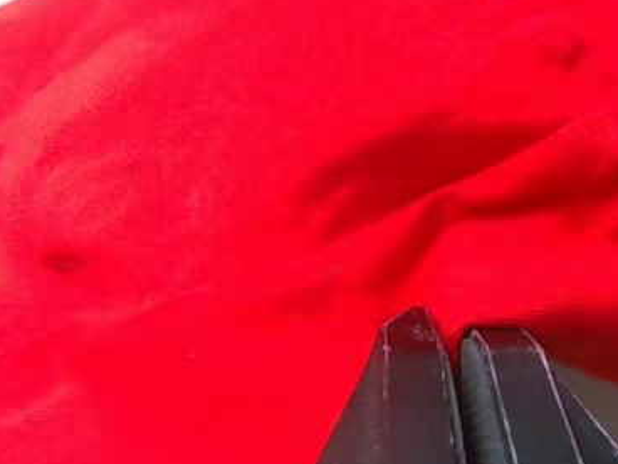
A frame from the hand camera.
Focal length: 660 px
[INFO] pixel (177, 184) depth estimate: 0.12 m
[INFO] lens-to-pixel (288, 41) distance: 0.12 m
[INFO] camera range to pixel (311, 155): 0.11 m
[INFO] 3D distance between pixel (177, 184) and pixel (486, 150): 0.05 m
